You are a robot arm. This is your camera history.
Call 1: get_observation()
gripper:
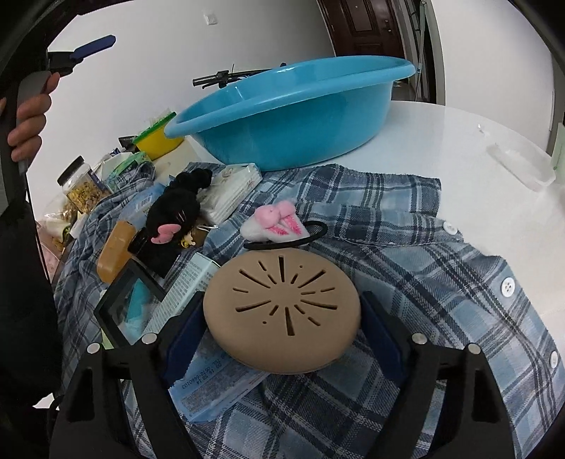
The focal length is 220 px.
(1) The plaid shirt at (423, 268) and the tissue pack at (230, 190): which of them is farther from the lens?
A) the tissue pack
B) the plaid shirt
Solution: A
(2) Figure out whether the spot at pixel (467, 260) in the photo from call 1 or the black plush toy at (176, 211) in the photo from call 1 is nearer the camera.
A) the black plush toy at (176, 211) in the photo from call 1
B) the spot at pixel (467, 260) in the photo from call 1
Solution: B
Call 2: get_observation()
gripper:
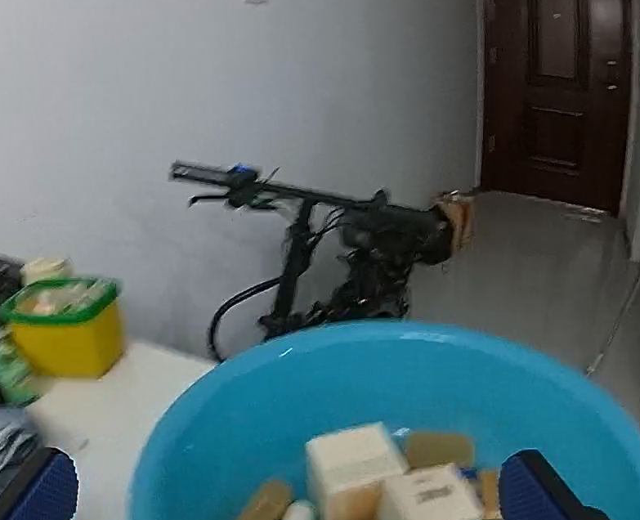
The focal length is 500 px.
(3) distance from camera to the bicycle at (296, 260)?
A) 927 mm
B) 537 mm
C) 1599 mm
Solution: A
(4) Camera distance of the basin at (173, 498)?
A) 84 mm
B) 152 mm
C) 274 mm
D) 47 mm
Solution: C
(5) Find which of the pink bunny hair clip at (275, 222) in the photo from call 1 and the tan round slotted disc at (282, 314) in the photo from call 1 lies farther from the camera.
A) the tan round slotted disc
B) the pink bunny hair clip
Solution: B
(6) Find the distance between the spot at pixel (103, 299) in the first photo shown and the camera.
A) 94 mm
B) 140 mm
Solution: B
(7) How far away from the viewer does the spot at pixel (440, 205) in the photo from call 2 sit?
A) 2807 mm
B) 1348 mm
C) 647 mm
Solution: A
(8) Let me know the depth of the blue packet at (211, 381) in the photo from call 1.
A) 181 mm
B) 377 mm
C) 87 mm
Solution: C
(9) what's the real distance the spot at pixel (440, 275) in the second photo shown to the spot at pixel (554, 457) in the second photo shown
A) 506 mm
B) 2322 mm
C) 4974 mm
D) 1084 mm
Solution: B
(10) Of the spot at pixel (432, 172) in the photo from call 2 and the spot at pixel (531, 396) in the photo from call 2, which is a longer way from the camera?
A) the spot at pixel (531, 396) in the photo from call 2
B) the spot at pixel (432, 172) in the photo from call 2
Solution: B
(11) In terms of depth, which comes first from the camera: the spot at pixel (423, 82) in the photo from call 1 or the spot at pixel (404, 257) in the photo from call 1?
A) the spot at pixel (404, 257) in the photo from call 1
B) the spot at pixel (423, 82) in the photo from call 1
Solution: A
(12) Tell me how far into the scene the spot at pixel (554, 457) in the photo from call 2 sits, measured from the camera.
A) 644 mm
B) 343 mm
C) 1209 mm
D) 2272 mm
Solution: B
